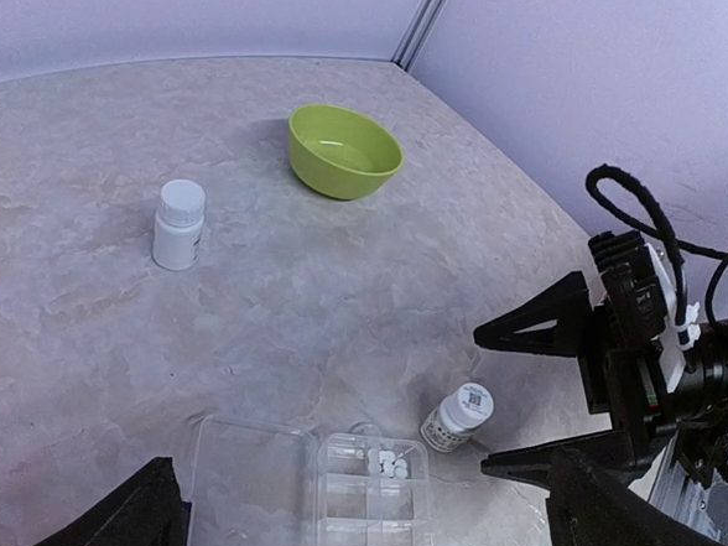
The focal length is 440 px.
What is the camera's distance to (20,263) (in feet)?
0.763

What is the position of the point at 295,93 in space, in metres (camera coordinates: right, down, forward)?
(-0.086, -0.226, 0.517)

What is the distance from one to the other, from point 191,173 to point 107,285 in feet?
0.451

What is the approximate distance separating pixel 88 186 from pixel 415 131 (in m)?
0.420

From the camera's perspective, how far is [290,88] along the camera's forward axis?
1.718 feet

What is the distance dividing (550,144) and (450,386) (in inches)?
20.93

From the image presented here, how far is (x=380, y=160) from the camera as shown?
426 mm

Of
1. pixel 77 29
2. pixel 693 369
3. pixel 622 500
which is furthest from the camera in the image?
pixel 77 29

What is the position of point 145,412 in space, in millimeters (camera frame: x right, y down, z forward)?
(-122, 79, 216)

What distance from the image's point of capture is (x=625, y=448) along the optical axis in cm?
17.0

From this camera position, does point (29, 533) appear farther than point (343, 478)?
No

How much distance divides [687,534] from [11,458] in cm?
27.0

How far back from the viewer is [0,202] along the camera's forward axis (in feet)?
0.822

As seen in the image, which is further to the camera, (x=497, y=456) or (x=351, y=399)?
(x=351, y=399)

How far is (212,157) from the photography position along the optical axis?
0.376m

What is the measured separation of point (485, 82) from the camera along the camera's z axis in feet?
2.352

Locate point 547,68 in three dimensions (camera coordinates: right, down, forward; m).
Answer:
(0.306, -0.338, 0.629)

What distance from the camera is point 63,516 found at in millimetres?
159

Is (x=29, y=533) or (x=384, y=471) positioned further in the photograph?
(x=384, y=471)

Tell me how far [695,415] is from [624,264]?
125 mm

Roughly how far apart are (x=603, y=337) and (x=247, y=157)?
1.102 ft

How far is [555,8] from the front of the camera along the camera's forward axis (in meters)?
0.579

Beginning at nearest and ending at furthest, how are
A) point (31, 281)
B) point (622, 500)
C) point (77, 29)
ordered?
point (622, 500) < point (31, 281) < point (77, 29)
